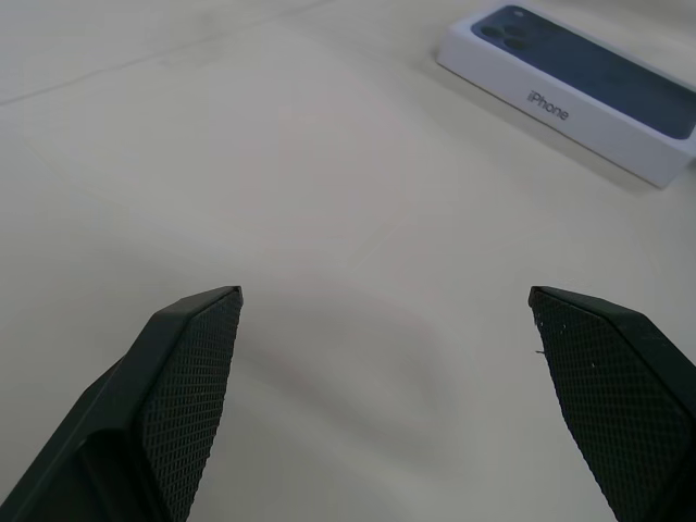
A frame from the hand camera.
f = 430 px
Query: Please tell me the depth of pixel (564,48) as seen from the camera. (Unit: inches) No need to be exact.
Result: 12 inches
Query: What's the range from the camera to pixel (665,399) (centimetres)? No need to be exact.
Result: 6 centimetres
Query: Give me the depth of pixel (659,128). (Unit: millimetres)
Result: 252 millimetres
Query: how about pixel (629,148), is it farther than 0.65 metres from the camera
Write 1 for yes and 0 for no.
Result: 0
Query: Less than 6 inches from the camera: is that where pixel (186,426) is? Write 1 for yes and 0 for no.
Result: 1
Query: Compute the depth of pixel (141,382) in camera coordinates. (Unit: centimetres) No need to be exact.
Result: 6 centimetres
